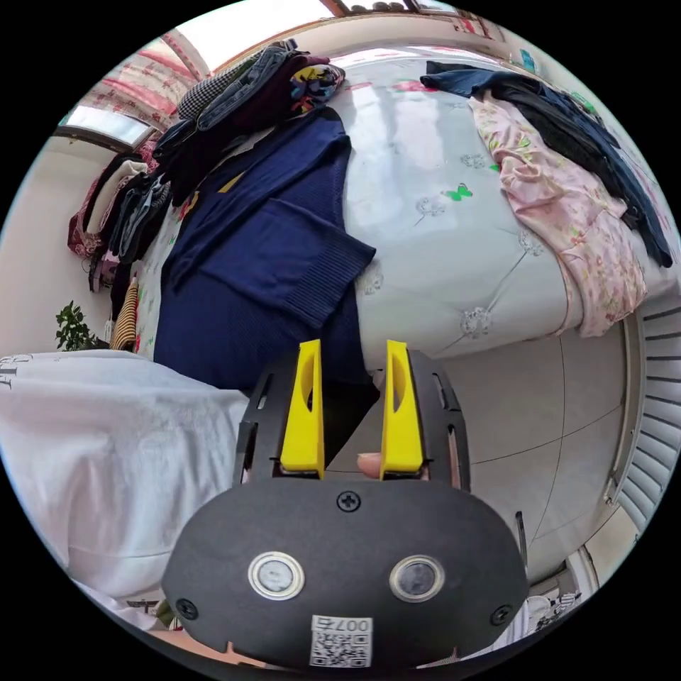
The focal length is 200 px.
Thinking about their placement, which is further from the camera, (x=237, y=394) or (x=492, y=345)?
(x=237, y=394)

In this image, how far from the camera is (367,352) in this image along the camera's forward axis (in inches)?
7.51

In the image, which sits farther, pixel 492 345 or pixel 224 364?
pixel 224 364

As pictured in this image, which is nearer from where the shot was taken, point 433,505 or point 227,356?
point 433,505

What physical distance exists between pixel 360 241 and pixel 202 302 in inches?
10.59

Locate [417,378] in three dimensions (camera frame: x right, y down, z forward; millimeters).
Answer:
(37, 14, 87)

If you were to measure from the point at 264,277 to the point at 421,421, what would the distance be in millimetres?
225

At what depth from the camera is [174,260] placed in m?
0.348

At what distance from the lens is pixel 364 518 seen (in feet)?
0.129

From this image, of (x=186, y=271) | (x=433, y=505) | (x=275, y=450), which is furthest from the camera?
(x=186, y=271)

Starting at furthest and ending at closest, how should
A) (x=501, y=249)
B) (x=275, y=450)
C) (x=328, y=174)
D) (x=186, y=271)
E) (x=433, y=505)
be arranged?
1. (x=186, y=271)
2. (x=328, y=174)
3. (x=501, y=249)
4. (x=275, y=450)
5. (x=433, y=505)

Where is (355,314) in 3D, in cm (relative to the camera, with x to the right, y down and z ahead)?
(1.6, -3.0, 18.5)

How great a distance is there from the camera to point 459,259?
15.0cm

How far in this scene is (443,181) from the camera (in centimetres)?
15.8

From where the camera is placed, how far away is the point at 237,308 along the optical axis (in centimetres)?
24.2

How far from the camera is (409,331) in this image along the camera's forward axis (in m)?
0.172

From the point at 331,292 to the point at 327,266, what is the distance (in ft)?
0.096

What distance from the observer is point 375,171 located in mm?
189

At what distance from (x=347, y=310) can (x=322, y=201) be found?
0.482ft

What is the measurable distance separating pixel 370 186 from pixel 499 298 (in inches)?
7.30

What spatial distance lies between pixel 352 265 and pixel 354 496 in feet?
0.592

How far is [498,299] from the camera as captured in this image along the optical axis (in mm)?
140

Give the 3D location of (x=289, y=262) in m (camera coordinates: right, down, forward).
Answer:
(-0.057, -0.097, 0.214)
